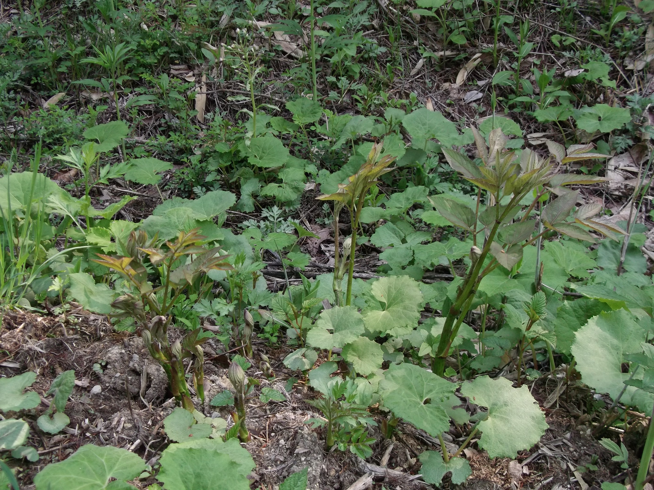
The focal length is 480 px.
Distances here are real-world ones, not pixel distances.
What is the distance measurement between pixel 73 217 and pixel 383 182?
1734 millimetres

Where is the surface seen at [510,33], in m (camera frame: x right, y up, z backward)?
(1.44, 1.66, -3.78)

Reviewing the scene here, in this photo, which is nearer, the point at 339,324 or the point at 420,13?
the point at 339,324

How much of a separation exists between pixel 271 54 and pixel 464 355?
284cm

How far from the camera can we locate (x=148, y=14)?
385 centimetres

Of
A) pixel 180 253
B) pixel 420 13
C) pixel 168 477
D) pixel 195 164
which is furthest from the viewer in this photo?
pixel 420 13

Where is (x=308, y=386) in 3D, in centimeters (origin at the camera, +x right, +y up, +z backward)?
(-7, -51, -175)

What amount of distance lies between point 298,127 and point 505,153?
217 centimetres

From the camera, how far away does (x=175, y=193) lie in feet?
9.88

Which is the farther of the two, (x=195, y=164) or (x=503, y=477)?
(x=195, y=164)

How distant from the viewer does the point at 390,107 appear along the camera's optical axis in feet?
10.9

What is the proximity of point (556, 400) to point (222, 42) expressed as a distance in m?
3.57

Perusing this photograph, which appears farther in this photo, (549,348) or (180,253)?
(549,348)

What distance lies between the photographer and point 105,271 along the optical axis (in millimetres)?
2059

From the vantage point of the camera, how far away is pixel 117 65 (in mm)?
3512

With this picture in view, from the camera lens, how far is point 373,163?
1461 millimetres

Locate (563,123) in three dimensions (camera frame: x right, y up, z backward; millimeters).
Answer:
(1782, 917, -3631)

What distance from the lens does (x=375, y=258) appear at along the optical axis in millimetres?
2590

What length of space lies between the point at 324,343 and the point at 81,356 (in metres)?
0.84

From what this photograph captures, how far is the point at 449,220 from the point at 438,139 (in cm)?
172

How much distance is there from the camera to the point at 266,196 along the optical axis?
9.62ft

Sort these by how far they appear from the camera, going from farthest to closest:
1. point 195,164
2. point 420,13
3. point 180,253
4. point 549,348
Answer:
1. point 420,13
2. point 195,164
3. point 549,348
4. point 180,253

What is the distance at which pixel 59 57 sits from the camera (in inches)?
149
